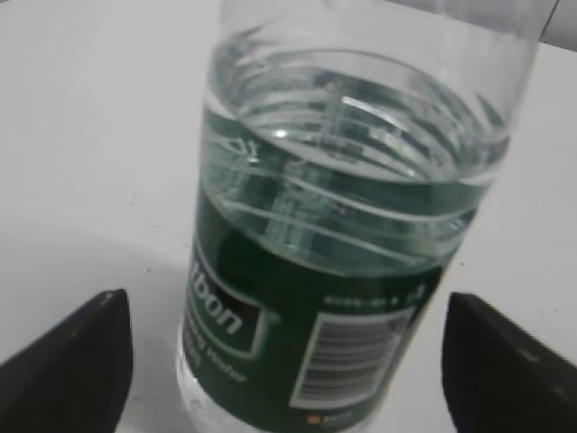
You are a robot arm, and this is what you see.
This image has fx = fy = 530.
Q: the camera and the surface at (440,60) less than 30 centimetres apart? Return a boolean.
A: false
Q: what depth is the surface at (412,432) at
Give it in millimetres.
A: 166 millimetres
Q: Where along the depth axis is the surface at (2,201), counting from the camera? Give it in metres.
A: 0.209 metres
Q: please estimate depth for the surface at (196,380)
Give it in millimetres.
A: 134 millimetres
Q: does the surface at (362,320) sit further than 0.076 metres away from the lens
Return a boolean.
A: true
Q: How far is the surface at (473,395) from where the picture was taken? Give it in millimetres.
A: 105 millimetres
